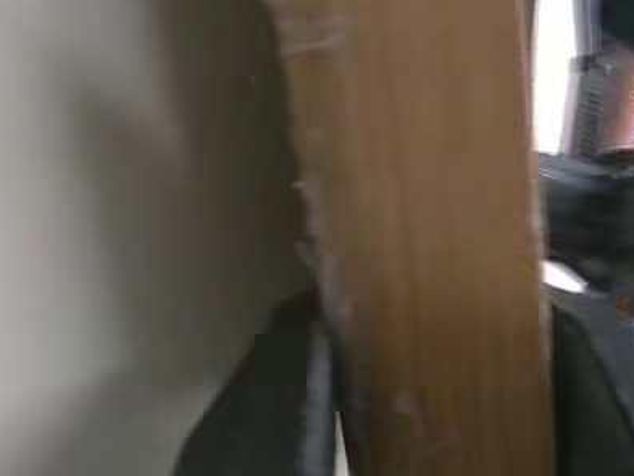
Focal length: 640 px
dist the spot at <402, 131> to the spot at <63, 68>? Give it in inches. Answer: approx. 1.7 inches
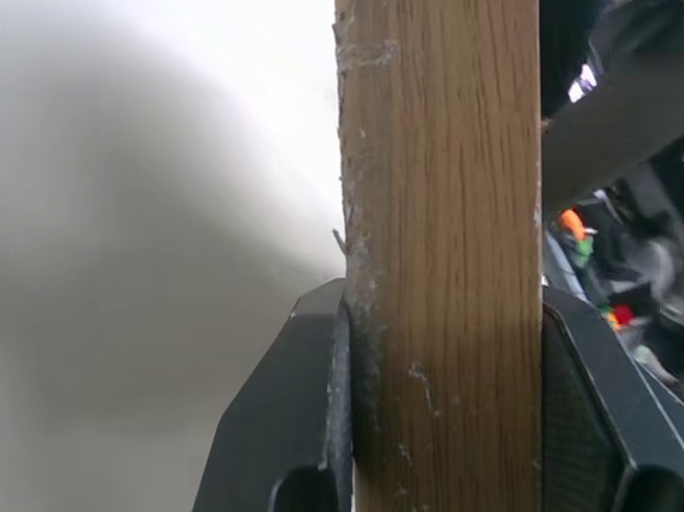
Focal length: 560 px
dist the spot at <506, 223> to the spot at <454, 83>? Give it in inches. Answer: approx. 0.8 inches
